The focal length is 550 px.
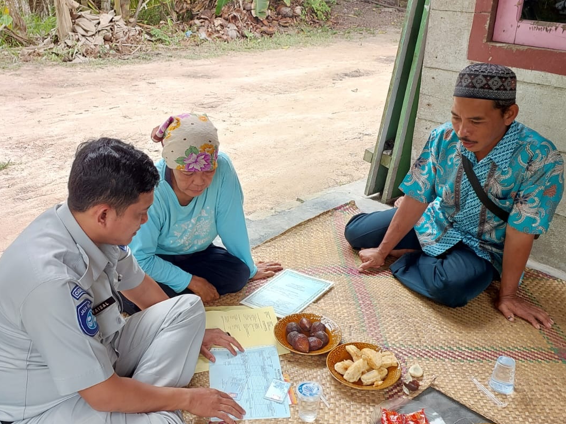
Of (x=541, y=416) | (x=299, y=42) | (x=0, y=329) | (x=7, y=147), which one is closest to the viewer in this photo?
(x=0, y=329)

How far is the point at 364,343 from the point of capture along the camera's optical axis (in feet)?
7.47

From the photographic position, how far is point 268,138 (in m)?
5.45

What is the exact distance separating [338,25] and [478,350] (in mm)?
10739

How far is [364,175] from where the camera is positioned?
4689 mm

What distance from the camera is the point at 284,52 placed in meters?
9.53

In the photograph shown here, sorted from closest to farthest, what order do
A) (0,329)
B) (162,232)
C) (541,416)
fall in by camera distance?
(0,329) → (541,416) → (162,232)

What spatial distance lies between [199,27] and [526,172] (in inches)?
349

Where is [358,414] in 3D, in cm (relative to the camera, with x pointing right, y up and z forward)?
(28, -75, 201)

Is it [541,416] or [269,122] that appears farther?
[269,122]

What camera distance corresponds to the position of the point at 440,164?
2.80 metres

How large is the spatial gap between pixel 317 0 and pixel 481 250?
34.6ft

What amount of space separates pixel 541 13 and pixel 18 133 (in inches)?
176

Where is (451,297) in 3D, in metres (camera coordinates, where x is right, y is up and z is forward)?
(0.81, -0.42, 2.69)

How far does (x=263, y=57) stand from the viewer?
357 inches

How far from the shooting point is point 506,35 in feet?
10.4

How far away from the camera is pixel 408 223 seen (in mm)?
2957

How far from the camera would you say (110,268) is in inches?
69.9

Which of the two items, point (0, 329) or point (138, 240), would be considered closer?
point (0, 329)

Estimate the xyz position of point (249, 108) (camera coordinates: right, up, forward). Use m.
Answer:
(-0.39, 1.17, 6.29)

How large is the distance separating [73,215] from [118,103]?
16.2 ft

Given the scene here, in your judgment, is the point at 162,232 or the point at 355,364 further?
the point at 162,232

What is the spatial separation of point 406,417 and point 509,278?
43.3 inches
